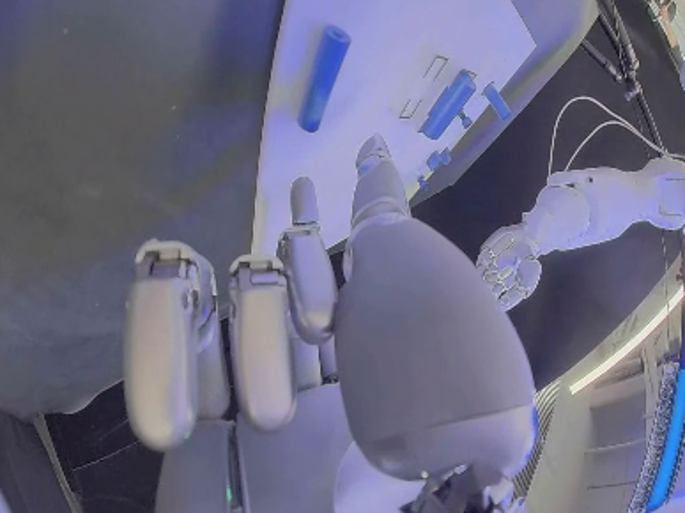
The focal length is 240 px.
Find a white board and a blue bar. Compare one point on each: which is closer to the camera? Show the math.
White board: at (429, 2), depth ≈ 11.8 cm
Blue bar: at (333, 45), depth ≈ 9.6 cm
Depths: 9.6 < 11.8
Closer: blue bar
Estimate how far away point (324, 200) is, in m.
0.257
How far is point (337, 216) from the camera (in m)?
0.319
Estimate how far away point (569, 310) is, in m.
0.853
